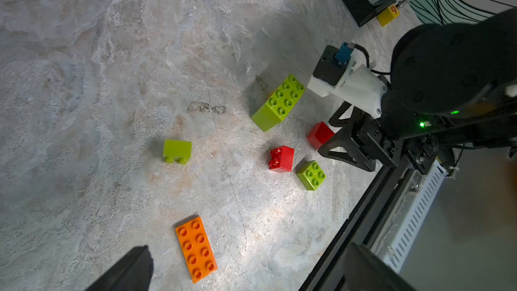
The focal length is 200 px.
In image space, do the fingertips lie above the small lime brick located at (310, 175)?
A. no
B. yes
A. no

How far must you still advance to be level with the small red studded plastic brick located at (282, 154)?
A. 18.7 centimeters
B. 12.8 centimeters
A. 18.7 centimeters

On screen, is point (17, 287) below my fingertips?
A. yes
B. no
A. yes

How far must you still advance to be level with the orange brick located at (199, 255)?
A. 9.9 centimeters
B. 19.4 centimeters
A. 9.9 centimeters

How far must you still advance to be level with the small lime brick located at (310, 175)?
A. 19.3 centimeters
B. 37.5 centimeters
A. 19.3 centimeters

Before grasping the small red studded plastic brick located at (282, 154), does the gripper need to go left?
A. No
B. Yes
A. No

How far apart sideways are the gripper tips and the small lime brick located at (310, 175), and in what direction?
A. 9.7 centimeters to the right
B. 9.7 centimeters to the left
A. 9.7 centimeters to the right

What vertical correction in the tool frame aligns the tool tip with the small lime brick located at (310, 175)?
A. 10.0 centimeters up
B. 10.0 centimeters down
B. 10.0 centimeters down

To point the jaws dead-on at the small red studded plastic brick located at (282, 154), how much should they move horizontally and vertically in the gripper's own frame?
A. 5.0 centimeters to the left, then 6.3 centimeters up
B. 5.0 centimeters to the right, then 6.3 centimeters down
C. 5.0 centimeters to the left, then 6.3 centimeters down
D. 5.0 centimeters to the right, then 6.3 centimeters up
B. 5.0 centimeters to the right, then 6.3 centimeters down

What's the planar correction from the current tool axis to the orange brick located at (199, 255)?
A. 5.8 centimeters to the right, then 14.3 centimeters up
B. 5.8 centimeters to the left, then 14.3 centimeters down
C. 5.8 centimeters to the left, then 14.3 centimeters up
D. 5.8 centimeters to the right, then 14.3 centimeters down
B. 5.8 centimeters to the left, then 14.3 centimeters down

